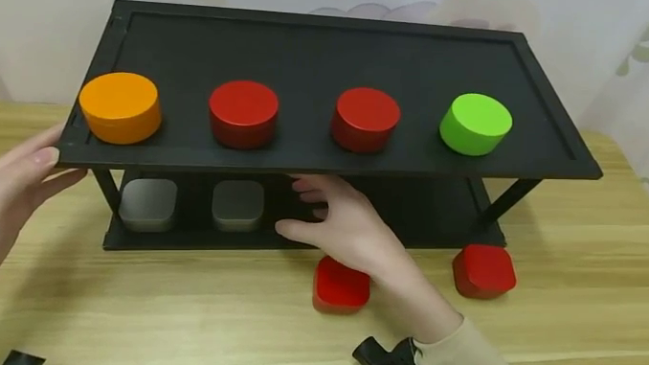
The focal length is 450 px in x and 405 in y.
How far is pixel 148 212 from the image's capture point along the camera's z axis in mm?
475

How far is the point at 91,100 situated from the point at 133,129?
3.7 centimetres

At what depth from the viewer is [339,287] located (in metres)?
0.46

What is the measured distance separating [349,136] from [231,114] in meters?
0.10

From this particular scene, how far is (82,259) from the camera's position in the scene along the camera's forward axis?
1.542 feet

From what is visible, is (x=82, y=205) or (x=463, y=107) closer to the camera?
(x=463, y=107)

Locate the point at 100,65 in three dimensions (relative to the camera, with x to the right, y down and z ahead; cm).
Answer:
(-19.7, -11.4, 38.3)

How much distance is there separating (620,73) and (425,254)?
15.48 inches

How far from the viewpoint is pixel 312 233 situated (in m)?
0.42

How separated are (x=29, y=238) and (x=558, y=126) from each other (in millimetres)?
556

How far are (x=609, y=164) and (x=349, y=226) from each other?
1.709 ft

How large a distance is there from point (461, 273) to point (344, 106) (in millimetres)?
275

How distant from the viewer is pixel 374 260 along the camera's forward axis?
1.270 ft

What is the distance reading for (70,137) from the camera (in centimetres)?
33.8

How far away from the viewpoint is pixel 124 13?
42.9 centimetres

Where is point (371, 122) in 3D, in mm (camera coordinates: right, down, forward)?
(37, -53, 353)

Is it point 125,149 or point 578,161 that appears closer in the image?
point 125,149

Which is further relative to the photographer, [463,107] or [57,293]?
[57,293]

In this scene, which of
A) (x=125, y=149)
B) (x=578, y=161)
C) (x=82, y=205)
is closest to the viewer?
(x=125, y=149)

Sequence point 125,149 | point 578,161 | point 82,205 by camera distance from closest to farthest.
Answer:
point 125,149, point 578,161, point 82,205

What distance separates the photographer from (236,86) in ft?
1.13

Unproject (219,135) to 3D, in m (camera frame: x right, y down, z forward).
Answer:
(-0.084, -0.041, 0.352)

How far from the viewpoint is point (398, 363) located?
0.41 m
